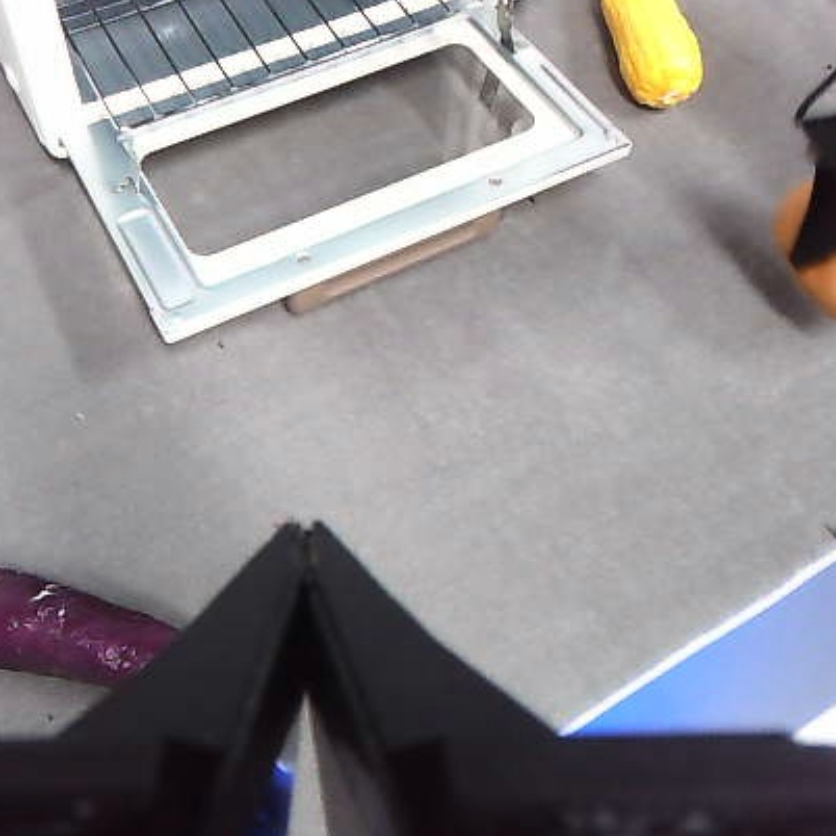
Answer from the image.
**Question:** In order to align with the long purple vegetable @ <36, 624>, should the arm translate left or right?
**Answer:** left

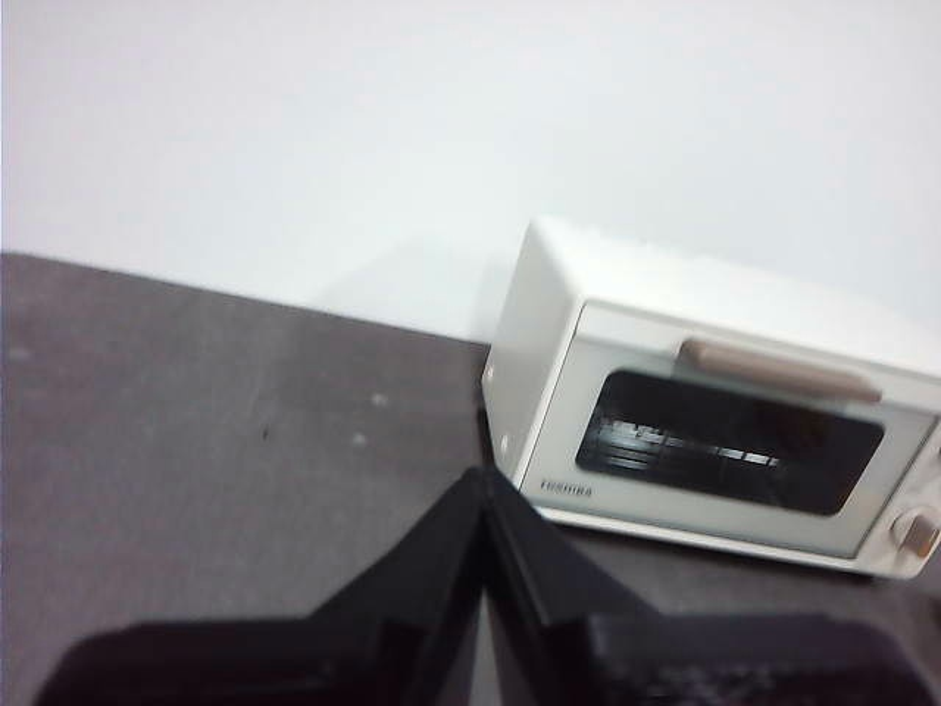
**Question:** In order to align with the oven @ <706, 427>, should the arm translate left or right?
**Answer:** right

